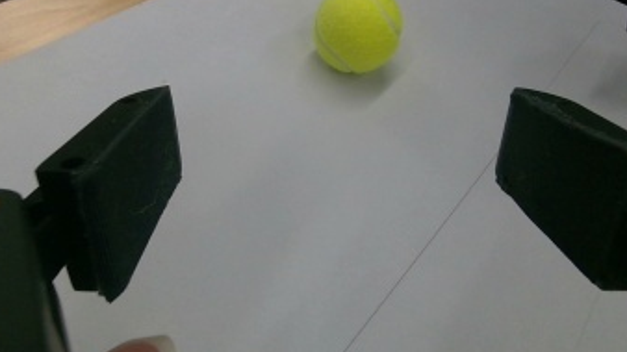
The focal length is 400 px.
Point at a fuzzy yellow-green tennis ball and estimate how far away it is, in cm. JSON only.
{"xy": [358, 28], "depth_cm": 27.7}
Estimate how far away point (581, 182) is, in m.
0.077
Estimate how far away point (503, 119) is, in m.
0.313
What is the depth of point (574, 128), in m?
0.078
